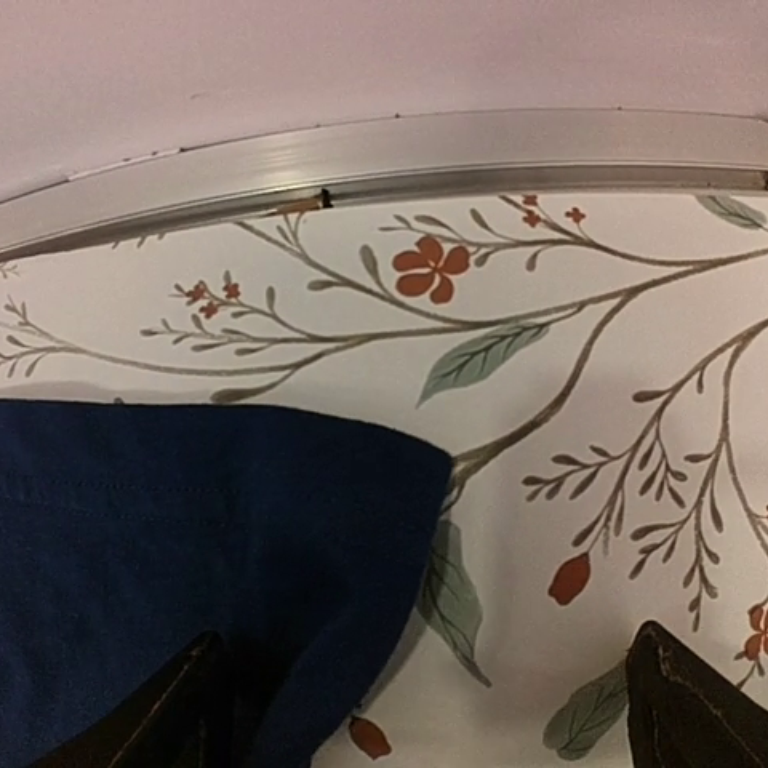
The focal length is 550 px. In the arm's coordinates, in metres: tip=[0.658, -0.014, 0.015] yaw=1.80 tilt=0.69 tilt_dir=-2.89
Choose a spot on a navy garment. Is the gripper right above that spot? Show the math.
Navy garment: at (84, 536)
Spot straight below the gripper: (429, 654)
Gap right in the image ≈ -0.078 m
Gap up in the image ≈ 0.021 m
Image right, in the arm's axes = (cos(yaw), sin(yaw)) = (cos(1.80), sin(1.80)) = (-0.227, 0.974)
Image up, in the arm's axes = (-sin(yaw), cos(yaw)) = (-0.974, -0.227)
Move = gap right × image right + gap up × image up = -0.078 × (-0.227, 0.974) + 0.021 × (-0.974, -0.227) = (-0.003, -0.081) m
Target = tip + move = (0.658, -0.014) + (-0.003, -0.081) = (0.655, -0.095) m
Distance to move = √((-0.003)² + (-0.081)²) = 0.081 m
Lined up (within 0.02 m)? 0.081 ≥ 0.02, so no
